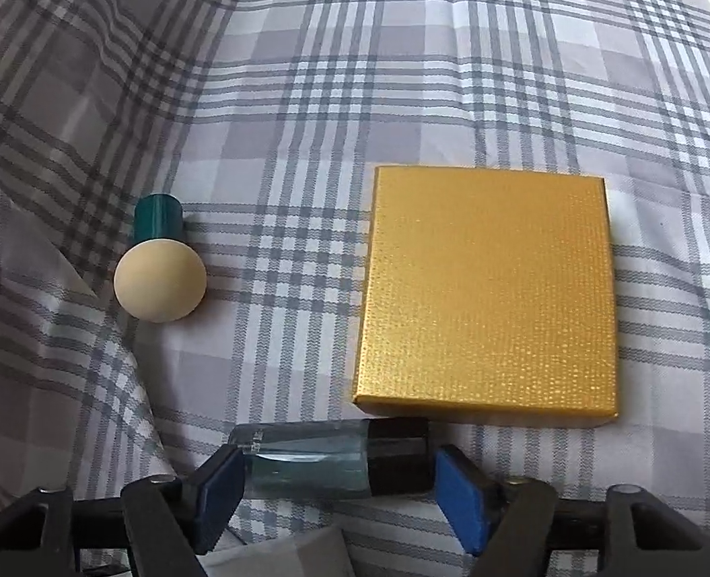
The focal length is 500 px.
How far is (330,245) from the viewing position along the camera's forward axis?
0.21 meters

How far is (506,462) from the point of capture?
16.5 cm

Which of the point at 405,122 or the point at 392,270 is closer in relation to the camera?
the point at 392,270

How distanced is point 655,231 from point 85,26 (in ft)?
0.91

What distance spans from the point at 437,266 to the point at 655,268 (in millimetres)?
97

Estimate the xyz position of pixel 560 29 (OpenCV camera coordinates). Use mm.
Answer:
(112, -143, 232)

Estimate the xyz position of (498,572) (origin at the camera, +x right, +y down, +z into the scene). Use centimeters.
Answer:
(2.1, 4.0, 6.1)

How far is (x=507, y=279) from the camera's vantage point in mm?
154

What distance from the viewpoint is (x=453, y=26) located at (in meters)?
0.24

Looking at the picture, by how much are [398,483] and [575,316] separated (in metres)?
0.08

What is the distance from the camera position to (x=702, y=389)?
15.9 centimetres

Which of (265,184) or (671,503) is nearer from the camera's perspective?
(671,503)

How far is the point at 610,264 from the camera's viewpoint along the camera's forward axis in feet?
0.49

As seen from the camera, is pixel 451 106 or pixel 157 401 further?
pixel 451 106

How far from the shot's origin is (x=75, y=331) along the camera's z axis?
179 millimetres

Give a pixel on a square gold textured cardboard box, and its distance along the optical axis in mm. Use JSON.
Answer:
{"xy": [489, 297], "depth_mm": 153}

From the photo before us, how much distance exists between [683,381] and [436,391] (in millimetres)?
104

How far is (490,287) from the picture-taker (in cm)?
15.4
